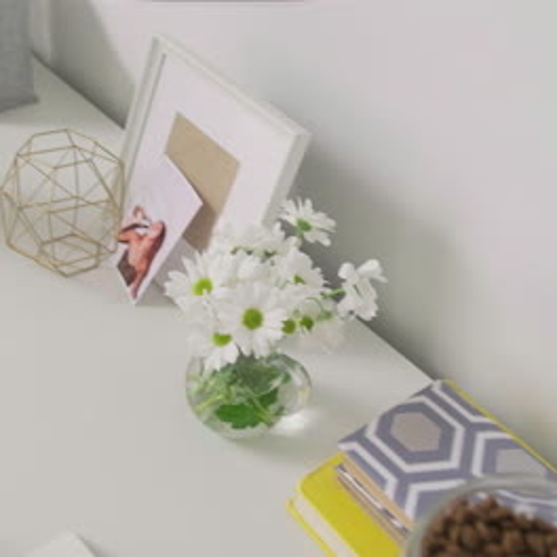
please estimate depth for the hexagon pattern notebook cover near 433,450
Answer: approx. 81.2 centimeters
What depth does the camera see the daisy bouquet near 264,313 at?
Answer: approx. 78.8 centimeters
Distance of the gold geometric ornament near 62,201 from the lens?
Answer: approx. 108.8 centimeters
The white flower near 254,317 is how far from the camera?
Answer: approx. 79.1 centimeters
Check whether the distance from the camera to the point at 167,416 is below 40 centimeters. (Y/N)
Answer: N
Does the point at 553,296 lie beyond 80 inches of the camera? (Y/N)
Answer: N
